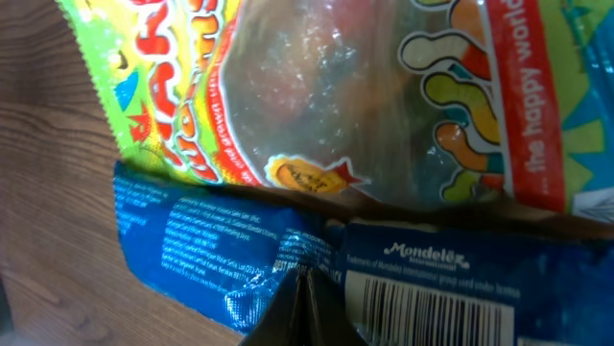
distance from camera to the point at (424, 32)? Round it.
6 cm
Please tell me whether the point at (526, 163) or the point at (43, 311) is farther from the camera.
the point at (43, 311)
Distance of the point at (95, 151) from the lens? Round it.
18 cm
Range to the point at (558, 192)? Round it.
6 cm
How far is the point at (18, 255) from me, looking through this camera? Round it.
28 cm
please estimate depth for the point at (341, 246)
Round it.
9 cm
